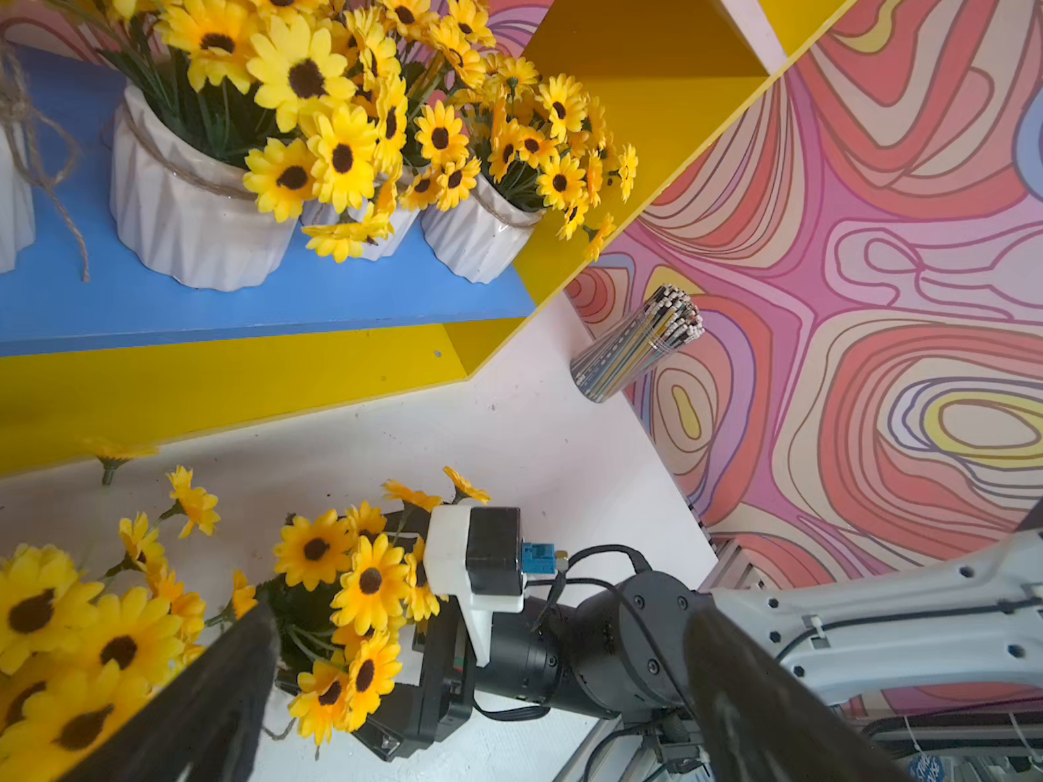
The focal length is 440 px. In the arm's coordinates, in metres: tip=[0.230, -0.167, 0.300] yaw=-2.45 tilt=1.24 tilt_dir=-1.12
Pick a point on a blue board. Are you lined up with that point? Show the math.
Blue board: pixel (29, 310)
Spot straight below the gripper: (213, 724)
Gap right in the image ~ -0.150 m
Gap up in the image ~ 0.131 m
Image right, in the arm's axes = (cos(yaw), sin(yaw)) = (cos(-2.45), sin(-2.45)) = (-0.770, -0.638)
Image up, in the arm's axes = (-sin(yaw), cos(yaw)) = (0.638, -0.770)
Move = gap right * image right + gap up * image up = -0.150 * (-0.770, -0.638) + 0.131 * (0.638, -0.770) = (0.199, -0.005) m
Goal = tip + move = (0.230, -0.167) + (0.199, -0.005) = (0.429, -0.172) m
Length of the move = sqrt(0.199**2 + (-0.005)**2) = 0.199 m
Lined up (within 0.02 m)? 0.199 >= 0.02, so no
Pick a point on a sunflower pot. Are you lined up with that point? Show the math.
Sunflower pot: pixel (196, 231)
Spot straight below the gripper: (213, 724)
Gap right in the image ~ -0.105 m
Gap up in the image ~ 0.176 m
Image right, in the arm's axes = (cos(yaw), sin(yaw)) = (cos(-2.45), sin(-2.45)) = (-0.770, -0.638)
Image up, in the arm's axes = (-sin(yaw), cos(yaw)) = (0.638, -0.770)
Move = gap right * image right + gap up * image up = -0.105 * (-0.770, -0.638) + 0.176 * (0.638, -0.770) = (0.193, -0.069) m
Goal = tip + move = (0.230, -0.167) + (0.193, -0.069) = (0.423, -0.236) m
Length of the move = sqrt(0.193**2 + (-0.069)**2) = 0.205 m
Lined up (within 0.02 m)? 0.205 >= 0.02, so no
